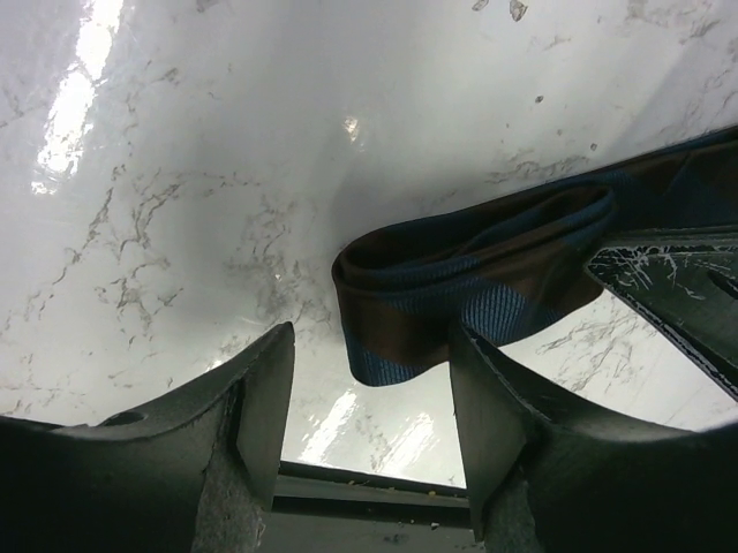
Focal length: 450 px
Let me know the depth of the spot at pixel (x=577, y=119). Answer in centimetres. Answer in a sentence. The spot at pixel (x=577, y=119) appears at a camera distance of 15.0 centimetres.
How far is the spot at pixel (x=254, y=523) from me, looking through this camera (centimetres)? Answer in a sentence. From where the picture was taken, the spot at pixel (x=254, y=523) is about 10.0 centimetres away.
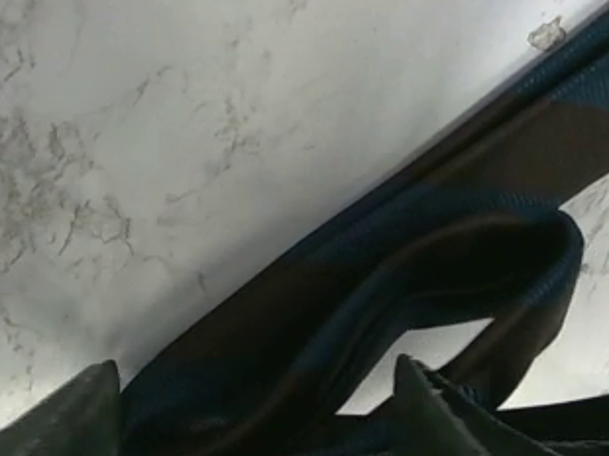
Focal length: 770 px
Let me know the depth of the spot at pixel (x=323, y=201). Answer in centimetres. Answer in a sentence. The spot at pixel (x=323, y=201) appears at a camera distance of 16.1 centimetres.
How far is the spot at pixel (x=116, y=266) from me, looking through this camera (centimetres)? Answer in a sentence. From where the picture was taken, the spot at pixel (x=116, y=266) is about 14.2 centimetres away.
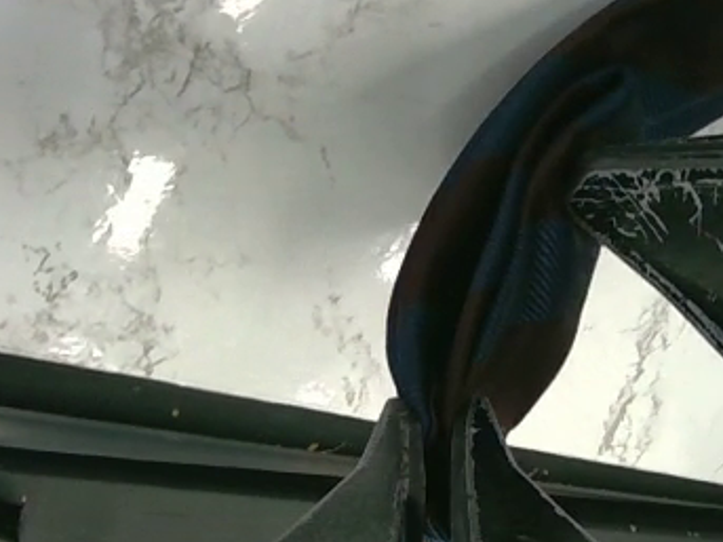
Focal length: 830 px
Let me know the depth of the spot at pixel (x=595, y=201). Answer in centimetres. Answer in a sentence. The spot at pixel (x=595, y=201) appears at a camera distance of 16.1 centimetres.
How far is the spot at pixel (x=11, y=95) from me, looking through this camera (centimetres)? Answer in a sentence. From where the picture was taken, the spot at pixel (x=11, y=95) is about 14.8 centimetres away.
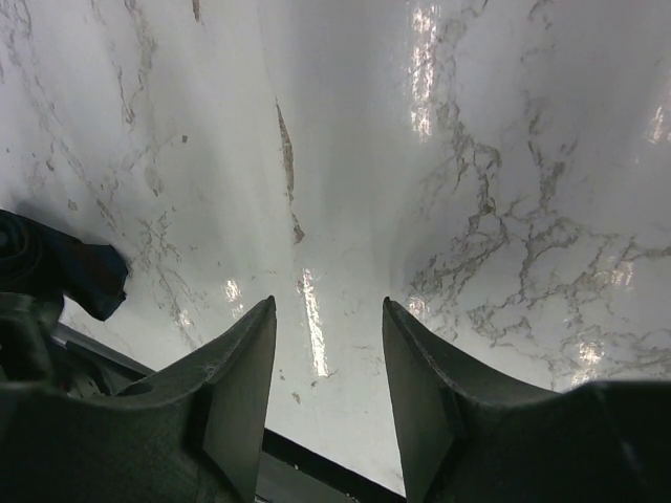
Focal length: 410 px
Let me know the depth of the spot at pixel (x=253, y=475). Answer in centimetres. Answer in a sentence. The spot at pixel (x=253, y=475) appears at a camera distance of 10.6 centimetres.
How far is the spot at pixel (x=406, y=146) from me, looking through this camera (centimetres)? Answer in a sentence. From where the picture was taken, the spot at pixel (x=406, y=146) is about 12.5 centimetres away.
